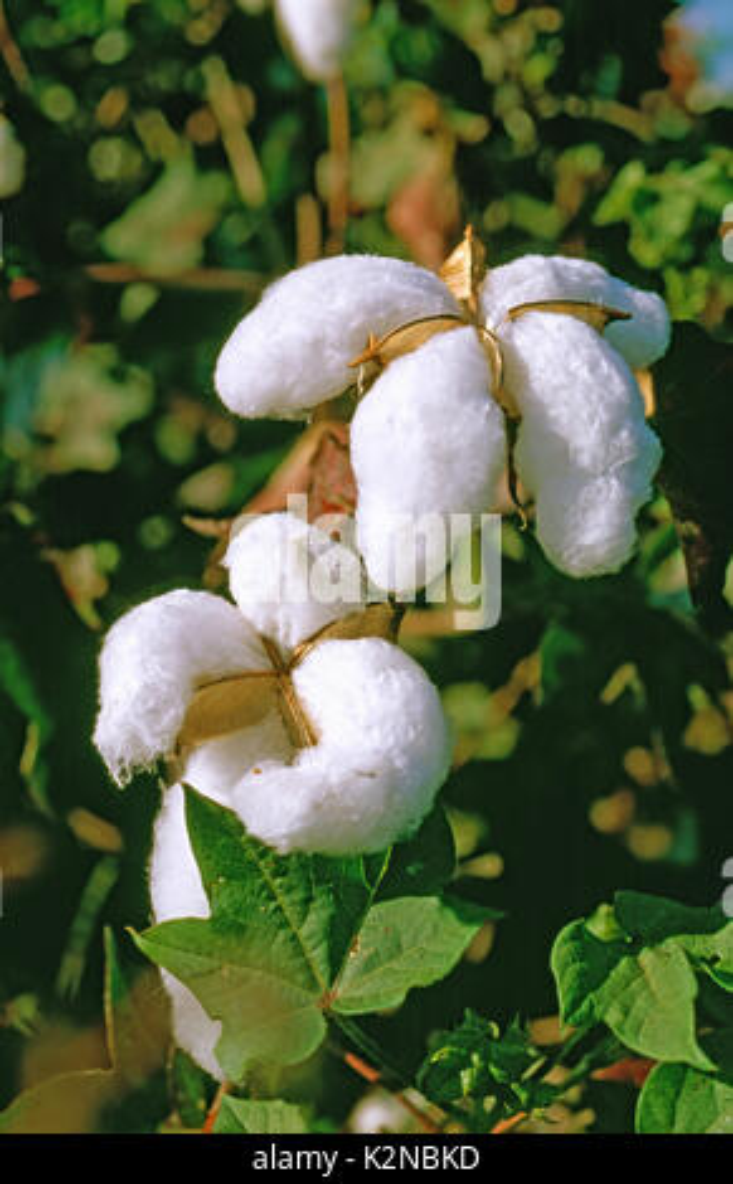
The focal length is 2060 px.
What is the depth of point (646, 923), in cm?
37.8
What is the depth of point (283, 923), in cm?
37.1
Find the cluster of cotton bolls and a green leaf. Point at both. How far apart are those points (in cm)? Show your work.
Cluster of cotton bolls: pixel (301, 590), depth ≈ 37.3 cm
Green leaf: pixel (298, 940), depth ≈ 37.3 cm
Difference across the image ≈ 6.3 cm
Depth difference = 37.3 − 37.3 = 0.0 cm
Straight-line distance = √(difference across the image² + depth difference²) = √(6.3² + 0.0²) = 6.3 cm
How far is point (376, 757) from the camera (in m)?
0.346
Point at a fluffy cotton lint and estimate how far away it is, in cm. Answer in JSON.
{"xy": [424, 457], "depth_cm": 34.6}
